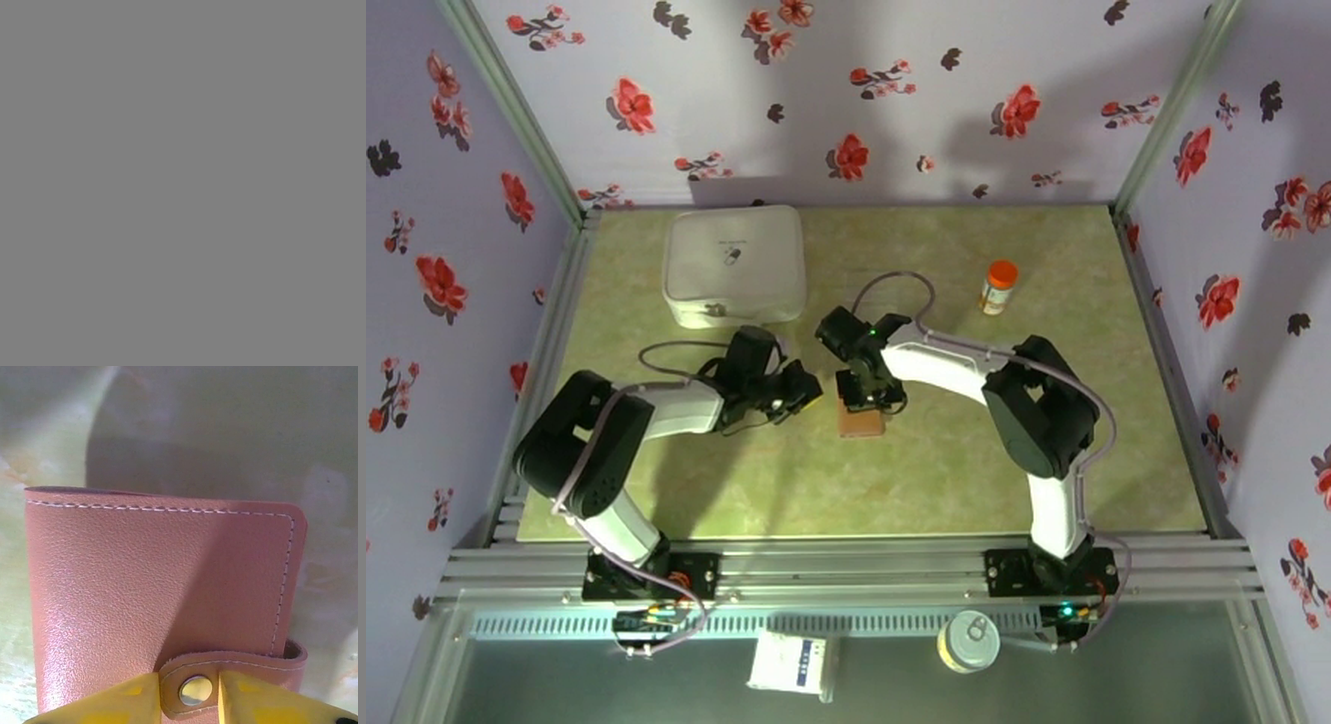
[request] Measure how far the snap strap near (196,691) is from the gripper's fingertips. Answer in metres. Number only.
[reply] 0.007
